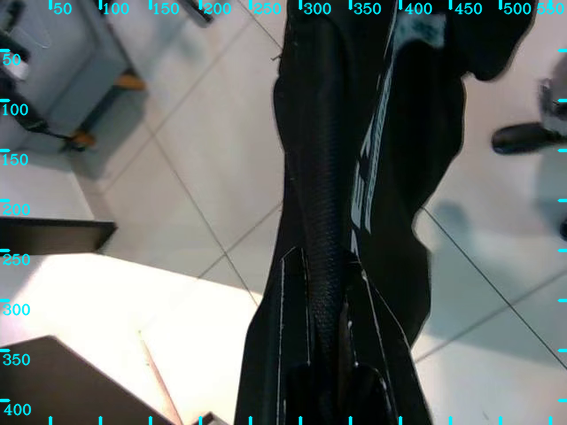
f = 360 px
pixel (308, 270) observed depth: 8.1 centimeters.
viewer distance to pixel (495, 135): 82.2 centimeters.
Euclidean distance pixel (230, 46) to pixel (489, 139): 82.9 centimeters.
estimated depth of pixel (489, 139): 84.1 centimeters.
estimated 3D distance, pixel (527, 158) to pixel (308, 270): 91.9 centimeters.
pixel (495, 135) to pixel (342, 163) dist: 88.4 centimeters.
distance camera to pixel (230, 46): 117.5 centimeters.
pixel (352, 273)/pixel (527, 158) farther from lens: Pixel (527, 158).
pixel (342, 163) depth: 8.7 centimeters.
